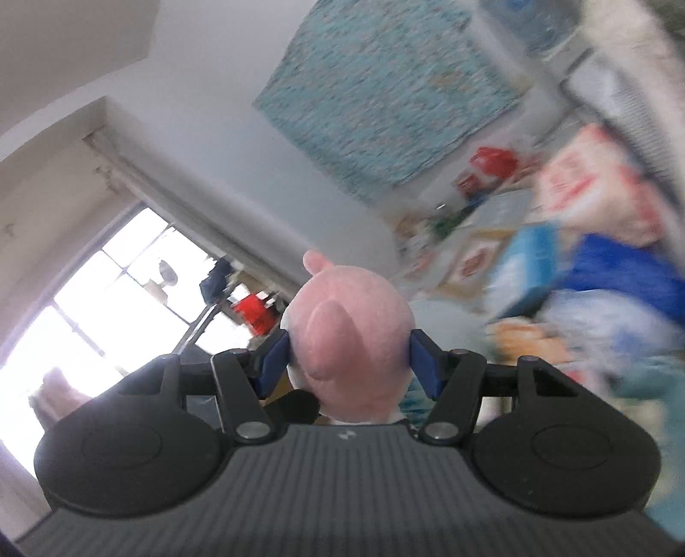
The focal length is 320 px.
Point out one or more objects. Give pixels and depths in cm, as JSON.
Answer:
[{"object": "blue bag", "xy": [620, 274], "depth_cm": 12.9}]

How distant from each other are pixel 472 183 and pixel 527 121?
0.511m

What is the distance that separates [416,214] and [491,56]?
1099 mm

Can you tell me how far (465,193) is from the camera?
5.881 ft

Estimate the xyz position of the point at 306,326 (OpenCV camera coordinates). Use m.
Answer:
(-0.016, 0.021, 0.122)

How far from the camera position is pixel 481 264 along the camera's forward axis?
0.401 meters

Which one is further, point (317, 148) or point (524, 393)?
point (317, 148)

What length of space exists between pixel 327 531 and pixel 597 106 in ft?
1.287

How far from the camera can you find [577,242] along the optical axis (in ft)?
0.635

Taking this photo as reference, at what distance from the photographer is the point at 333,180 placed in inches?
79.88

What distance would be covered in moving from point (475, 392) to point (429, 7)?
5.753 ft

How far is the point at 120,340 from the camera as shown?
2.482 metres

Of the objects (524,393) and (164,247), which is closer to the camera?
(524,393)

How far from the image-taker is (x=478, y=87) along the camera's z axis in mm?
1348

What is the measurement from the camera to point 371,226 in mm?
2176

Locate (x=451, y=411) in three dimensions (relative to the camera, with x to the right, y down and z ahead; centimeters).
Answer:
(2.3, 3.2, 6.5)

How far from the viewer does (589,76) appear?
10.03 inches

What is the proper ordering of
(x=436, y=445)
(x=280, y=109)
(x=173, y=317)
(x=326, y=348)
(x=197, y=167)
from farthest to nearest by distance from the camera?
(x=173, y=317) > (x=197, y=167) > (x=280, y=109) > (x=326, y=348) > (x=436, y=445)
